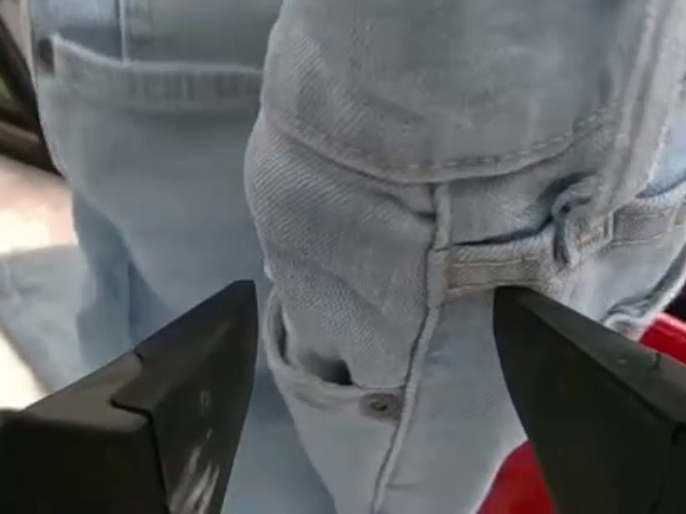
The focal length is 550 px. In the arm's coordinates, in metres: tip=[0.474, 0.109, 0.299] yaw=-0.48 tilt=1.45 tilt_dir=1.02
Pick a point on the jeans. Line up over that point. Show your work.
Jeans: at (525, 59)
Going straight down, the gripper lands at: (377, 306)
Error right in the image ≈ -0.007 m (measured parallel to the ground, though from here the point appears right of the landing spot)
Error up in the image ≈ 0.003 m
Image right, in the arm's axes = (cos(yaw), sin(yaw)) = (cos(-0.48), sin(-0.48)) = (0.887, -0.462)
Image up, in the arm's axes = (-sin(yaw), cos(yaw)) = (0.462, 0.887)
Move = error right × image right + error up × image up = -0.007 × (0.887, -0.462) + 0.003 × (0.462, 0.887) = (-0.005, 0.006) m
Target = tip + move = (0.474, 0.109) + (-0.005, 0.006) = (0.469, 0.115) m
Distance to move = √((-0.005)² + 0.006²) = 0.008 m
Lined up already (within 0.02 m)? 0.008 < 0.02, so yes
